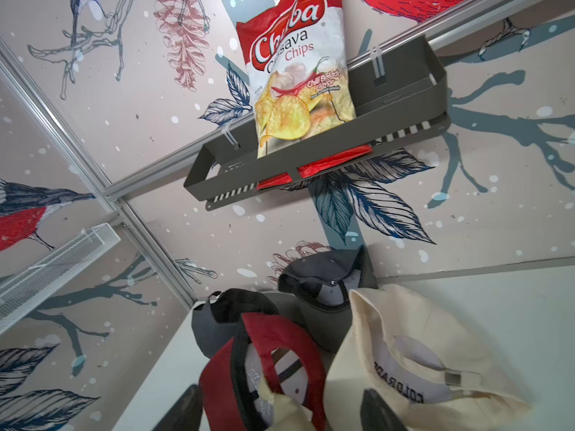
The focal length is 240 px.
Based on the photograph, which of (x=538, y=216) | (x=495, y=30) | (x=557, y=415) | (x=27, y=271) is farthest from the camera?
(x=27, y=271)

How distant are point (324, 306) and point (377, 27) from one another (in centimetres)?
48.5

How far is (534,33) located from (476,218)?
0.942 ft

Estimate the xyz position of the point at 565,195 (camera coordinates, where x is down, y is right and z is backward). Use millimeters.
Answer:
(-32, 484, -429)

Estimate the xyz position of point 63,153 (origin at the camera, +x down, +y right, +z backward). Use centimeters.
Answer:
(-15.1, -58.8, -62.3)

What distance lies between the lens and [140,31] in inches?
18.36

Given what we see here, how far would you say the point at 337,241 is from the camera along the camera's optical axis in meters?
0.609

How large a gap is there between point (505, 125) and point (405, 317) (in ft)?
1.119

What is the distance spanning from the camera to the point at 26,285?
1.600 feet

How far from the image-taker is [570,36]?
336 mm

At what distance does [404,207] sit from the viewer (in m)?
0.522

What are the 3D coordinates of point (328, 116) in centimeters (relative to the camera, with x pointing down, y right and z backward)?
(-12.0, 5.3, -31.4)

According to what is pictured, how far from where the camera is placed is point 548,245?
465mm

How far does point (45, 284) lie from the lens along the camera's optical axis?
0.508 meters

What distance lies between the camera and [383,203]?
53.1 centimetres

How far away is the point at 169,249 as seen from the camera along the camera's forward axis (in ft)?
2.581

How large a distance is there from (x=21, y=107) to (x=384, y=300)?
895 mm

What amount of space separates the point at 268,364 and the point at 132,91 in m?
0.591

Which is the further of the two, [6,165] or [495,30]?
[6,165]

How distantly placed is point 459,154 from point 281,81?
347 millimetres

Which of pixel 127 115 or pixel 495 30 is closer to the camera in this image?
pixel 495 30

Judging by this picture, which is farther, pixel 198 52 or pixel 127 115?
pixel 127 115

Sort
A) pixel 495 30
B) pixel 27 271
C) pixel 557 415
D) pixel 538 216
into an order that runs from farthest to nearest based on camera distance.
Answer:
pixel 27 271, pixel 538 216, pixel 495 30, pixel 557 415
